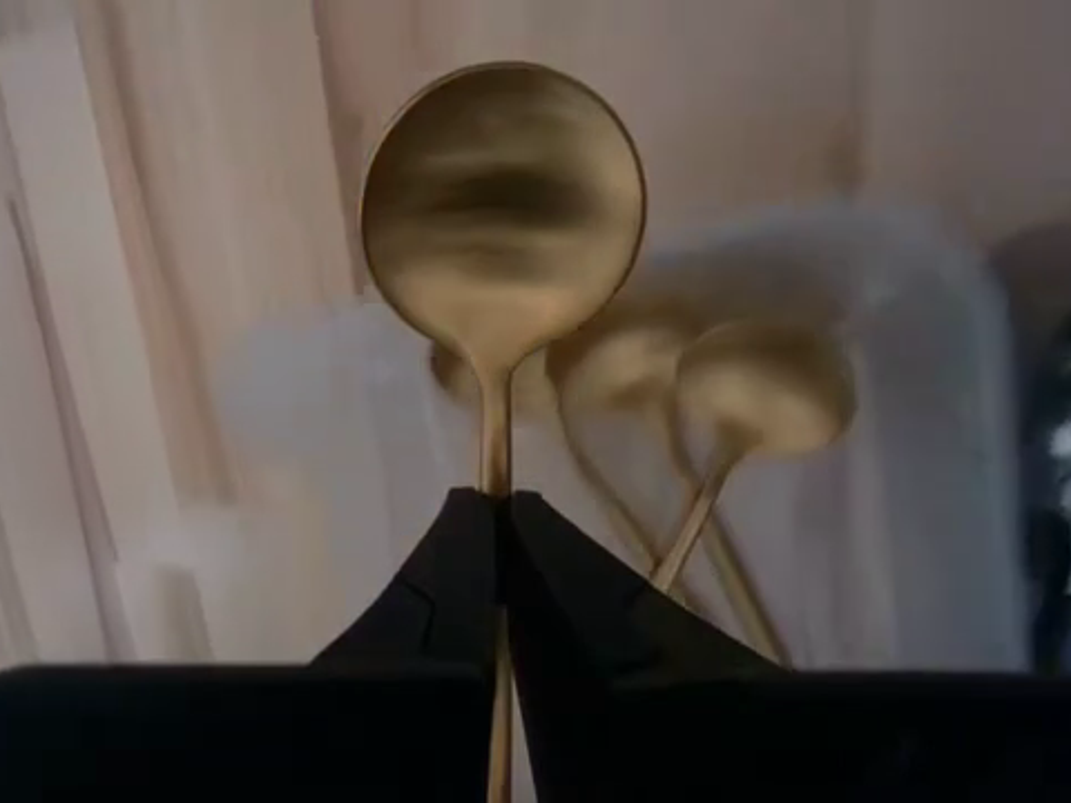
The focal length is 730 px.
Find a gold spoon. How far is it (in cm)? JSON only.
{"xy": [503, 199], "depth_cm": 10.2}
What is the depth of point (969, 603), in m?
0.191
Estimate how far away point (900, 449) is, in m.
0.187
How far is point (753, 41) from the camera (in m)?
0.175
